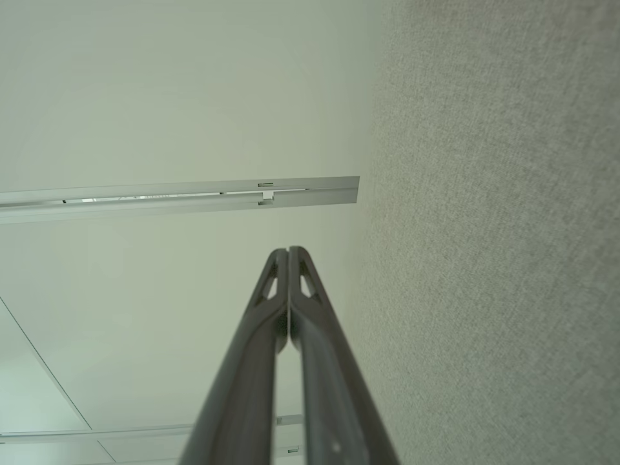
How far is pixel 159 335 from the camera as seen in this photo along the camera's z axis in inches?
37.92

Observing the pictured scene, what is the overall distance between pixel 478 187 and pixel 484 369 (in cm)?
10.4

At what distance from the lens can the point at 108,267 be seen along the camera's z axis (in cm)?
80.6

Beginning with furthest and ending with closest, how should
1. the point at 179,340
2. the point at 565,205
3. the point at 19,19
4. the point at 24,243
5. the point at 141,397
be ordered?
the point at 141,397 → the point at 179,340 → the point at 24,243 → the point at 19,19 → the point at 565,205

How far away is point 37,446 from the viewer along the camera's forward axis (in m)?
1.193

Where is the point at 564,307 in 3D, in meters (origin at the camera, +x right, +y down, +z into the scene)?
(0.107, 0.032, 0.141)

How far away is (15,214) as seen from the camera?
2.261ft

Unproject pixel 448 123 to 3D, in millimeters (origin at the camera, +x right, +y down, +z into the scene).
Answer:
(88, -70, 211)

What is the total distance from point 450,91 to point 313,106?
49.5 centimetres

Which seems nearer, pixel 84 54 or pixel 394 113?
pixel 394 113

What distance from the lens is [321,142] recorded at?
2.323 feet

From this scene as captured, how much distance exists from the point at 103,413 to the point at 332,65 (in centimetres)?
145.1

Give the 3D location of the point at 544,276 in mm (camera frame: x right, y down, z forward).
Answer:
(104, 19, 150)

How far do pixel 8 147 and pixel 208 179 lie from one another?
43.9cm

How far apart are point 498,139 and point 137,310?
0.988m

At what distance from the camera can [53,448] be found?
1213 mm

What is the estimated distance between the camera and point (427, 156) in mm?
237

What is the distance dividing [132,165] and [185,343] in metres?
0.610

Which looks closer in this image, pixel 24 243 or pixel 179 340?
pixel 24 243

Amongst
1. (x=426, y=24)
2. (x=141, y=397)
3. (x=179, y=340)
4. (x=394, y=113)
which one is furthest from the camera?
(x=141, y=397)

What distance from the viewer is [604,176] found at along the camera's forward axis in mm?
122

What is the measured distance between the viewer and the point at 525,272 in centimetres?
16.0
